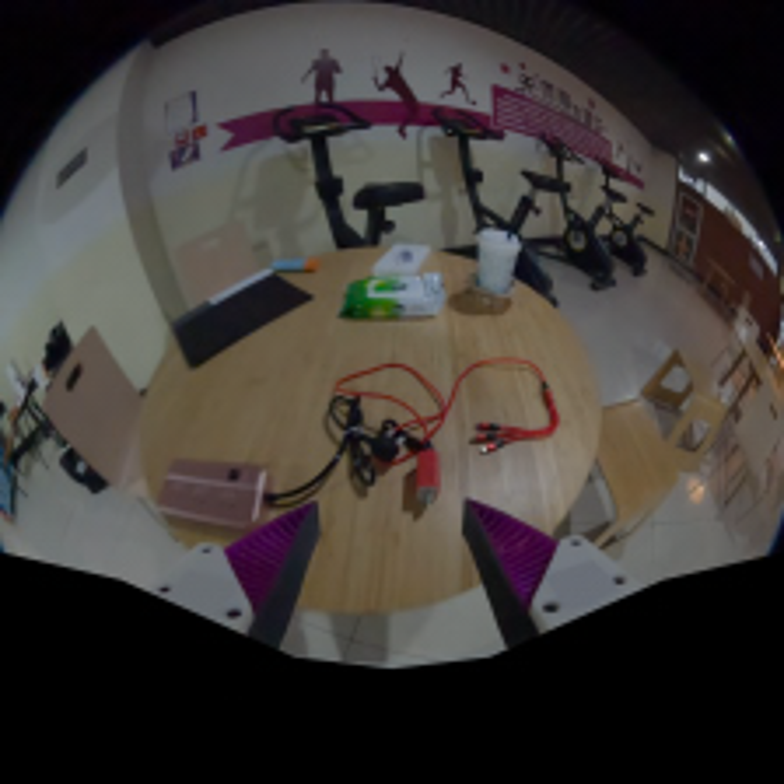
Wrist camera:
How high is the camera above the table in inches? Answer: approximately 13.3 inches
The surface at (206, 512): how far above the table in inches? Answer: approximately 1.3 inches
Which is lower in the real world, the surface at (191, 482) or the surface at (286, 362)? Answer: the surface at (286, 362)
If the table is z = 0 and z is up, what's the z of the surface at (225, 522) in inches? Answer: approximately 1.2 inches
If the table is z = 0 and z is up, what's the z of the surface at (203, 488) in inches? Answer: approximately 1.3 inches
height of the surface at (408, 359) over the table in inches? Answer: approximately 0.0 inches
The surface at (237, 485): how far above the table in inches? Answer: approximately 1.3 inches
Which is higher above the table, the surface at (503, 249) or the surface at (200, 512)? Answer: the surface at (503, 249)
